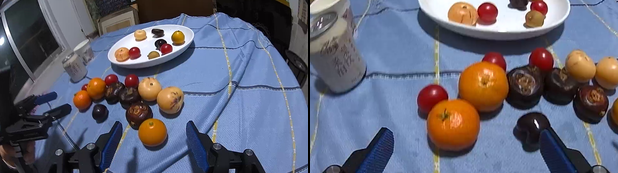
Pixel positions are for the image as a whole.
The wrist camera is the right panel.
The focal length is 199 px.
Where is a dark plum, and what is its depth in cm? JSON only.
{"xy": [532, 127], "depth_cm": 16.1}
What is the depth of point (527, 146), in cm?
17.1
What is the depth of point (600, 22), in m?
0.307
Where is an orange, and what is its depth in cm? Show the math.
Position in the image: (453, 124)
Endpoints: (427, 124), (479, 124)
Apparent size = 479 − 427 = 52 px
Actual size ≈ 4.3 cm
Depth = focal length × actual size / apparent size = 199 × 4.3 / 52 = 16.5 cm
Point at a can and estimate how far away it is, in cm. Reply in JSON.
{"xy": [332, 52], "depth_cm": 17.6}
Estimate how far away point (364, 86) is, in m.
0.225
